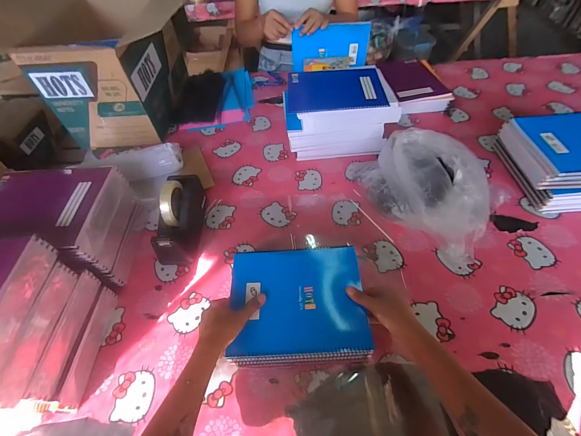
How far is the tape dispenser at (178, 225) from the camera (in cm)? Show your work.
Edge pixels: (188, 175), (171, 264)
Physical size ≈ 21.1 cm
Size in pixels = √((188 - 171)² + (264 - 175)²) = 91 px
Focal length ≈ 300 px
Distance from the camera = focal length · physical size / size in pixels = 300 · 21.1 / 91 = 69.6 cm
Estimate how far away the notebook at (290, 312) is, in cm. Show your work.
Edge pixels: (226, 349), (373, 349)
Physical size ≈ 27.6 cm
Size in pixels = 373 - 226 = 147 px
Distance from the camera = focal length · physical size / size in pixels = 300 · 27.6 / 147 = 56.3 cm
